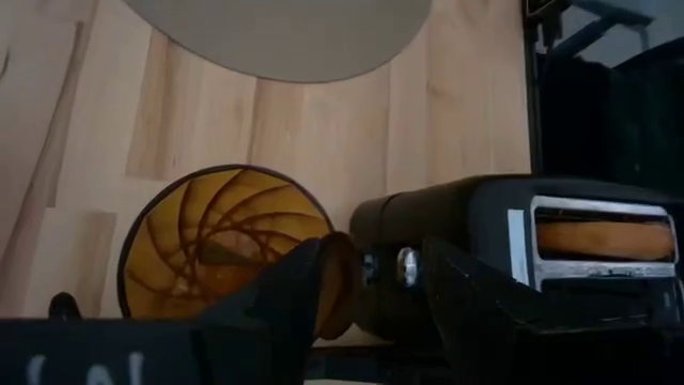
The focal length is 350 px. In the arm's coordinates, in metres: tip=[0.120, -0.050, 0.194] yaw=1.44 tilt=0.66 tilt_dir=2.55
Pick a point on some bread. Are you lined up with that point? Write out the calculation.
Bread: pixel (604, 237)
Spot straight below the gripper: (278, 271)
Gap right in the picture ≈ 0.186 m
Gap up in the picture ≈ 0.017 m
Picture right, in the arm's axes = (cos(yaw), sin(yaw)) = (cos(1.44), sin(1.44)) = (0.130, 0.991)
Picture up, in the arm's axes = (-sin(yaw), cos(yaw)) = (-0.991, 0.130)
Move = gap right · picture right + gap up · picture up = 0.186 · (0.130, 0.991) + 0.017 · (-0.991, 0.130) = (0.007, 0.187) m
Target = tip + move = (0.120, -0.050) + (0.007, 0.187) = (0.127, 0.137) m
Length of the move = √(0.007² + 0.187²) = 0.187 m
Lined up (within 0.02 m)? 0.187 ≥ 0.02, so no
